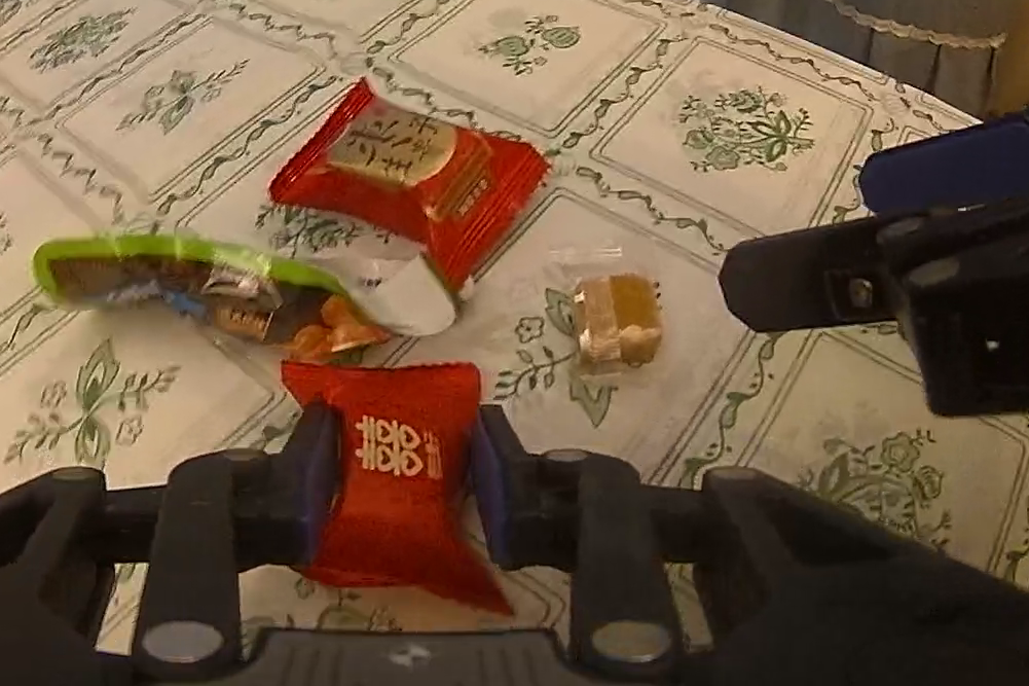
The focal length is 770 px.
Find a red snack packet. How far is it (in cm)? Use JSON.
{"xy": [447, 186], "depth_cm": 20.4}
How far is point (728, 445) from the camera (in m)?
0.169
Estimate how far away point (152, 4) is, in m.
0.335
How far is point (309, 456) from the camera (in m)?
0.116
